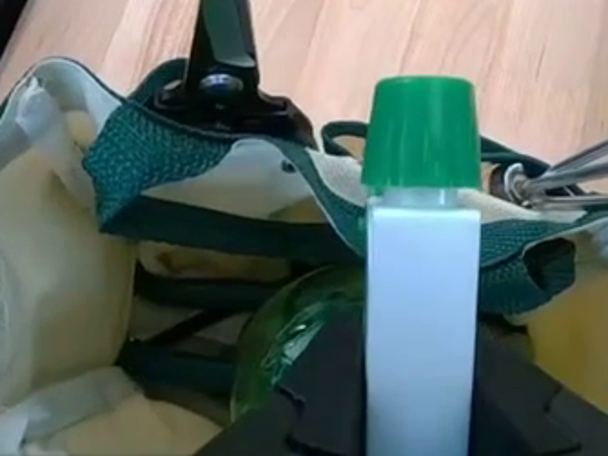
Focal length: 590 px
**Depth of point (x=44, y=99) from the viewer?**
roughly 13.6 cm

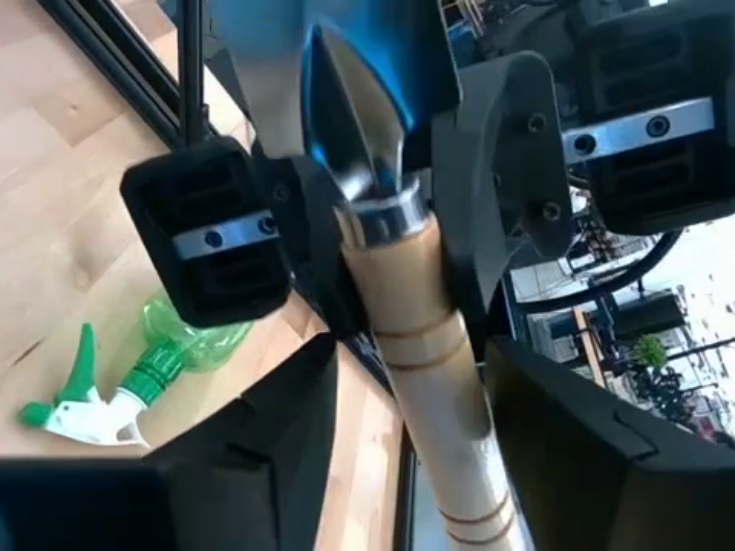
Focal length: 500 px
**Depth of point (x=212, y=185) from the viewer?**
roughly 16.7 cm

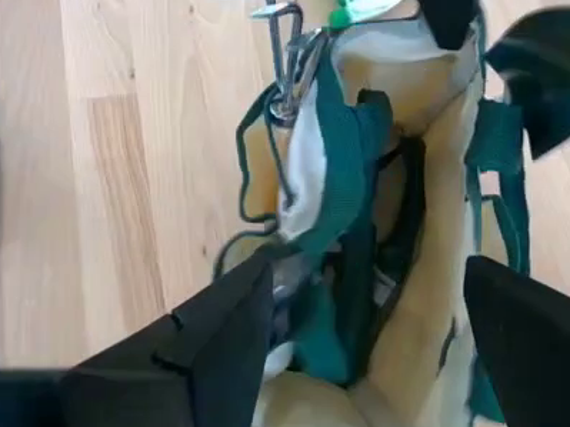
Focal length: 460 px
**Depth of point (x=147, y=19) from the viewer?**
roughly 36.7 cm

